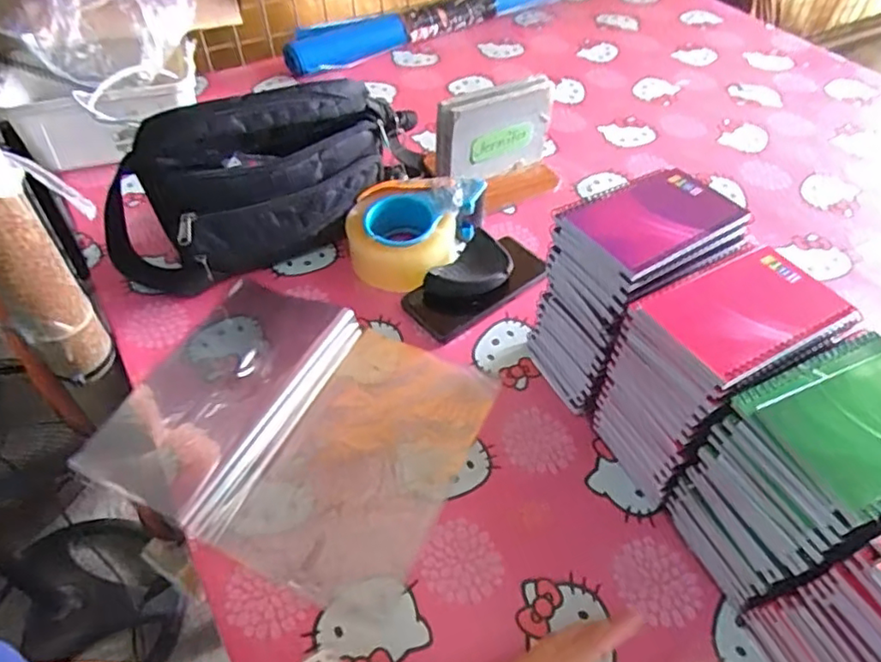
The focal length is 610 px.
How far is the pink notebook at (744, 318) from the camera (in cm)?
43.1
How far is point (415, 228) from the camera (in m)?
0.665
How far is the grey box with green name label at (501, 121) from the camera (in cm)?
77.9
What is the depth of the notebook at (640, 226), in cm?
50.2
